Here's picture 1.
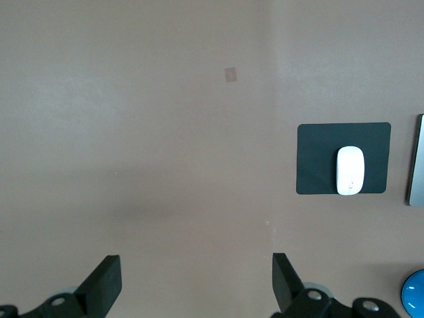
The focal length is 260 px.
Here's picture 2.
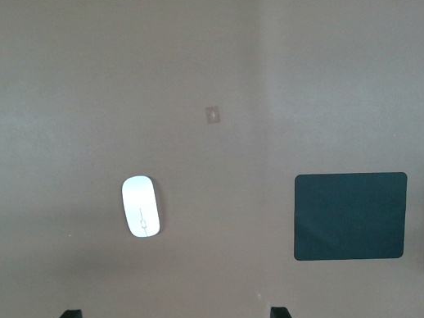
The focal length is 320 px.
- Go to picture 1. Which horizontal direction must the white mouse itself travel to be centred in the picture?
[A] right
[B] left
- [B] left
